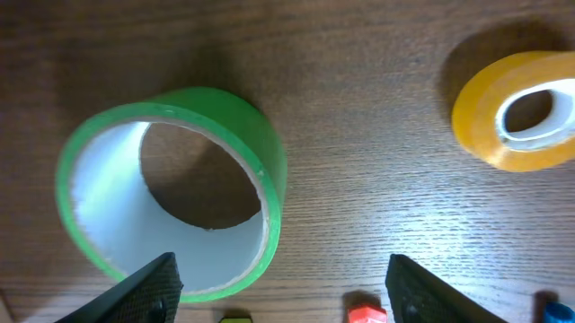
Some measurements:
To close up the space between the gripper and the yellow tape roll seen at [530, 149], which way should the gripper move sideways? Right.
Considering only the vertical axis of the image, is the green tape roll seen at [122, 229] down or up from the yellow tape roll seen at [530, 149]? Down.
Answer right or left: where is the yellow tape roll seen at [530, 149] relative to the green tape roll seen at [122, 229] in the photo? Right.
